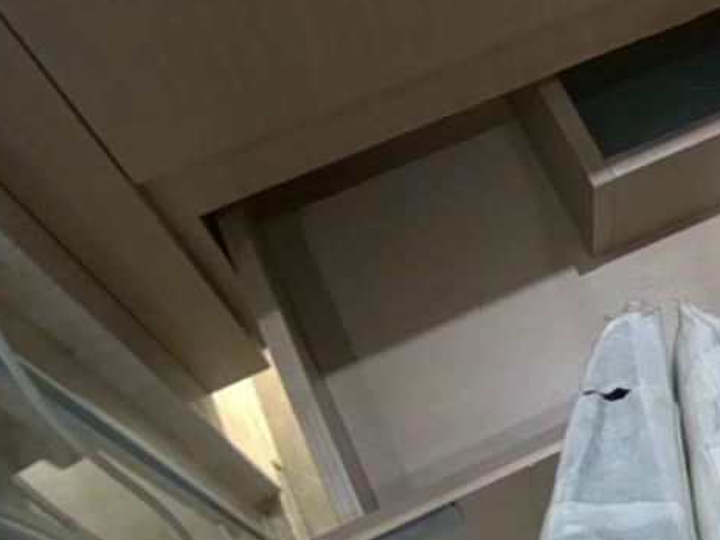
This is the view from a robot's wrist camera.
Operator: i need the depth for the spot at pixel (315, 61)
Robot: 635 mm.
Operator: which is nearer, the spot at pixel (109, 276) or the spot at pixel (174, 6)
Robot: The spot at pixel (174, 6).
Operator: From the viewpoint of this shot, is the spot at pixel (460, 249) under 2000 mm away? Return a boolean.
Robot: True
